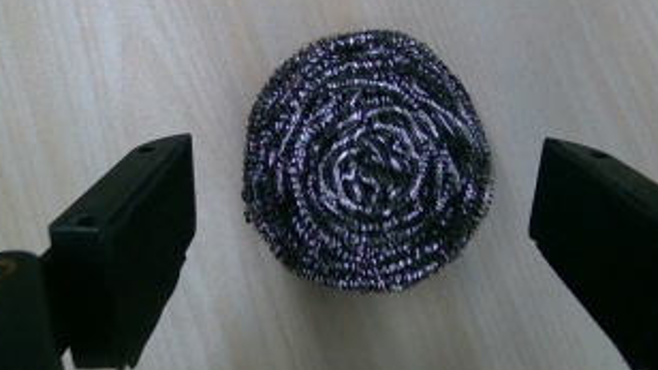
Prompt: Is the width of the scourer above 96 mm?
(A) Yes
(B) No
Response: (B) No

